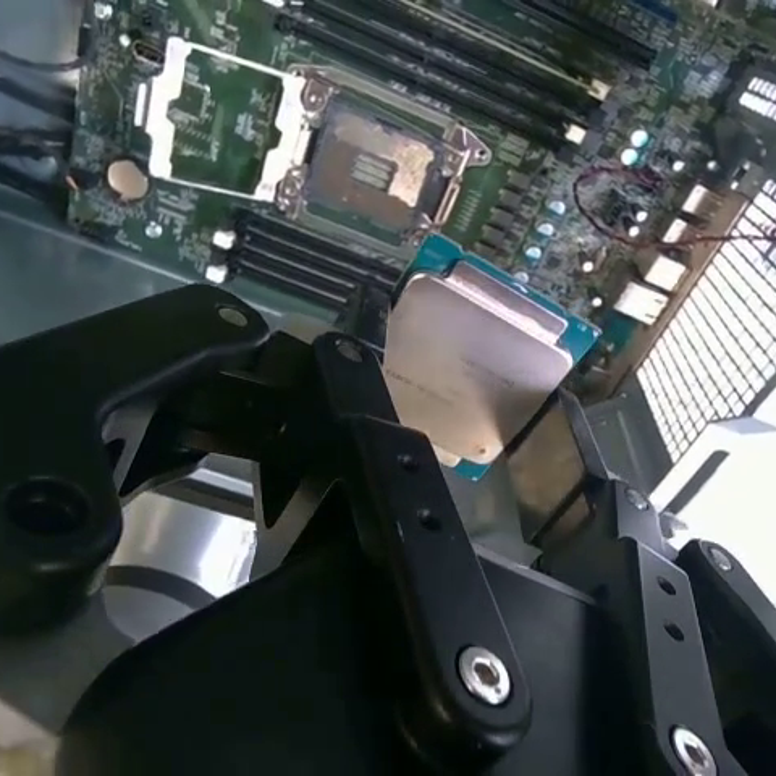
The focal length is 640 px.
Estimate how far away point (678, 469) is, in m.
0.248
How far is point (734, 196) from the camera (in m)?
0.295
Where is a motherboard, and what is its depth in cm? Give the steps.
Location: (275, 149)
Edge pixels: (71, 160), (721, 160)
Apparent size = 721 - 71 = 650 px
Real size ~ 32.2 cm
Depth = focal length * real size / apparent size = 640 * 32.2 / 650 = 31.7 cm
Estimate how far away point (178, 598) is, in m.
0.378
